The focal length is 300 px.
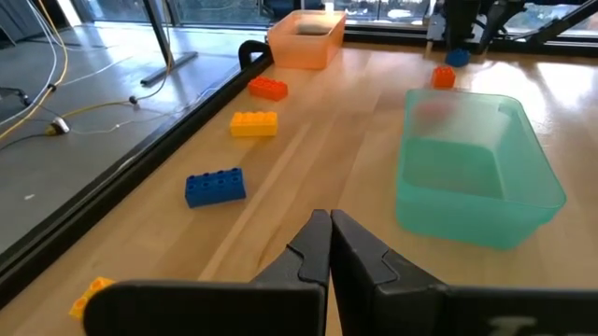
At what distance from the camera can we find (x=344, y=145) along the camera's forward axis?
0.413m

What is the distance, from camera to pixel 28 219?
167.4 cm

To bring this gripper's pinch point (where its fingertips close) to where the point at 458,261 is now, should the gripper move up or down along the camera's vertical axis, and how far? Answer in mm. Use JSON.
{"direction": "down", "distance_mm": 62}

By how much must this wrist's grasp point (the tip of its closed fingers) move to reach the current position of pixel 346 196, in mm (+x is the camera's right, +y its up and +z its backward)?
(39, -9, -228)

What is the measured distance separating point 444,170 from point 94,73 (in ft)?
13.003

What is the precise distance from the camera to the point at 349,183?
0.353 m

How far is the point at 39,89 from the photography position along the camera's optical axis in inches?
118.12

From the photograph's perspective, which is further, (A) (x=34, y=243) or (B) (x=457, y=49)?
(B) (x=457, y=49)

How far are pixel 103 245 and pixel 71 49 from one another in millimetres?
4884

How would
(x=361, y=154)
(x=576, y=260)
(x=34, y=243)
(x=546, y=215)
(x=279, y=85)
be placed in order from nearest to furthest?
(x=546, y=215), (x=576, y=260), (x=34, y=243), (x=361, y=154), (x=279, y=85)

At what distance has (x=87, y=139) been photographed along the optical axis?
2.316m

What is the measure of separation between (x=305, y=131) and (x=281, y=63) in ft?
0.838

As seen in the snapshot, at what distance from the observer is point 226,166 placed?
390 mm

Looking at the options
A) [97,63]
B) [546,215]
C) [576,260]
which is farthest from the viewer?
[97,63]

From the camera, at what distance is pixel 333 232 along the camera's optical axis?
0.085 meters

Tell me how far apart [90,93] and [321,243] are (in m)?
3.605

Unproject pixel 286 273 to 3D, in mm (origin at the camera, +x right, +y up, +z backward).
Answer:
(-3, -21, -62)

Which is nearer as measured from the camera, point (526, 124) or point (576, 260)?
point (576, 260)

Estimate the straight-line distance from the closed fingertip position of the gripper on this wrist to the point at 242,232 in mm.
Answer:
214

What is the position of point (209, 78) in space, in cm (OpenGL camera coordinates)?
(-91.9, 92.7, -301.8)

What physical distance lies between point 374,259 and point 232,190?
28.4 centimetres

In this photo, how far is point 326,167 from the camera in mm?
378

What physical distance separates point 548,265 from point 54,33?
5720 mm

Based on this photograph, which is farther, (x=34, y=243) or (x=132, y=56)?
(x=132, y=56)

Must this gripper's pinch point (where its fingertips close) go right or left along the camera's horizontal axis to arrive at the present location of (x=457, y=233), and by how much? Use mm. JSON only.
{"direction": "right", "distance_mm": 134}

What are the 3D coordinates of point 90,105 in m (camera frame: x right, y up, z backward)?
(-1.930, 0.607, -2.734)

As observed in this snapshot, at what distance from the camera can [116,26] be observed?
15.098ft
